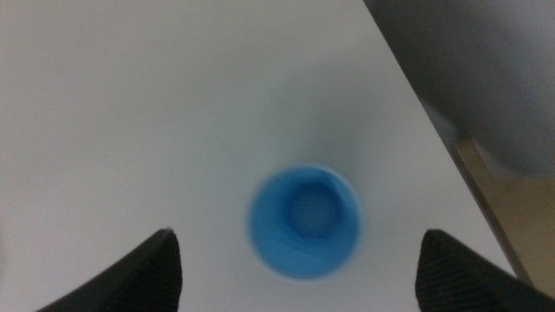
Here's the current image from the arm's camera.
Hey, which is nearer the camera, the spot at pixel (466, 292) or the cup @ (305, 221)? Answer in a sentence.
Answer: The nearer to the camera, of the spot at pixel (466, 292) and the cup @ (305, 221), is the spot at pixel (466, 292).
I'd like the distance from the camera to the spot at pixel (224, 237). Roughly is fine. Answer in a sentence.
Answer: The distance from the camera to the spot at pixel (224, 237) comes out to 12in.
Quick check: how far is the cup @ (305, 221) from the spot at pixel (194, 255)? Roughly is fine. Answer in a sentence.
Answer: The cup @ (305, 221) and the spot at pixel (194, 255) sit about 4in from each other.
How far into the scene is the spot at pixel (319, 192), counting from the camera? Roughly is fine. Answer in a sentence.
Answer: The spot at pixel (319, 192) is at a depth of 12in.
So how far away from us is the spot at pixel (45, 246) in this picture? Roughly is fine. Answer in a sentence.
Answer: The camera is separated from the spot at pixel (45, 246) by 13in.
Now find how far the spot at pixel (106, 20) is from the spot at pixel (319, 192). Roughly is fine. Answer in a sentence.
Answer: The segment joining the spot at pixel (319, 192) and the spot at pixel (106, 20) has a length of 9in.
